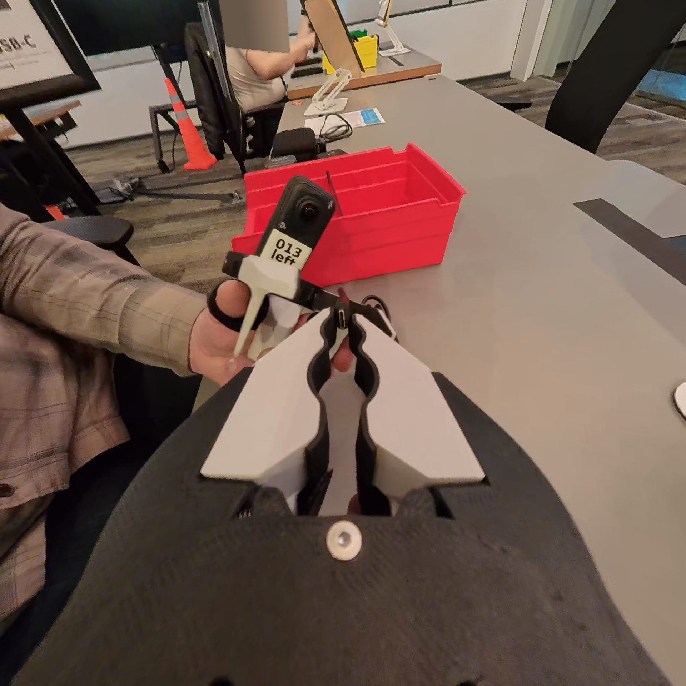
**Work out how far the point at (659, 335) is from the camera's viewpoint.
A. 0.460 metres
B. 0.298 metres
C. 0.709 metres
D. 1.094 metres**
B

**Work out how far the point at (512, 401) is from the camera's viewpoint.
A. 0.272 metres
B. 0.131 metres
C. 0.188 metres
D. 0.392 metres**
A

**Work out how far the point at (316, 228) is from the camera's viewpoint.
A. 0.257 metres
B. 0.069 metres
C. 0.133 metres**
A

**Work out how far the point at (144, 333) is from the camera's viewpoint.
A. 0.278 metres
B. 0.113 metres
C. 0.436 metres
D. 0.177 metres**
A

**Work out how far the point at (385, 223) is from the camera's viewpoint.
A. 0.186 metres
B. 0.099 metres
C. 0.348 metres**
C

